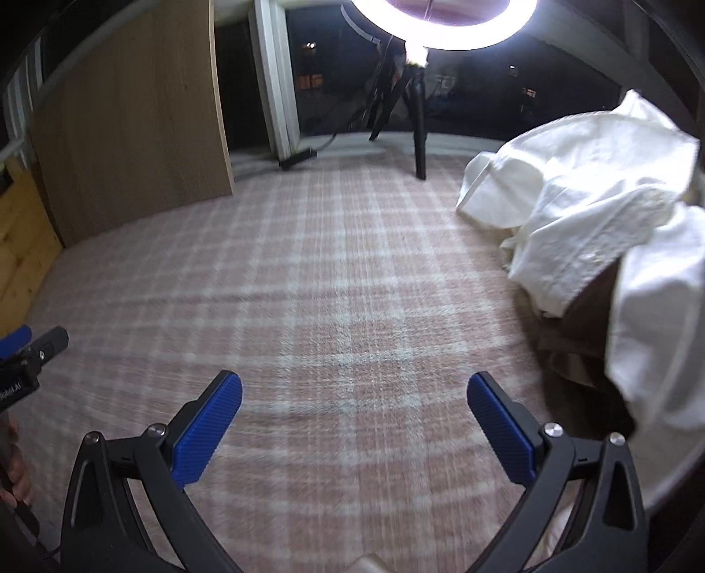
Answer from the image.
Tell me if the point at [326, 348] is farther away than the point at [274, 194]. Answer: no
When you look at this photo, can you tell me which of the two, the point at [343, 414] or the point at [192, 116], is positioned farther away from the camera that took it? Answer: the point at [192, 116]
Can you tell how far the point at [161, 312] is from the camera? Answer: about 9.9 inches
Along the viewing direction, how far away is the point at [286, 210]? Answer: about 13.6 inches
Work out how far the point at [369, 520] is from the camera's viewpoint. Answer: about 5.1 inches
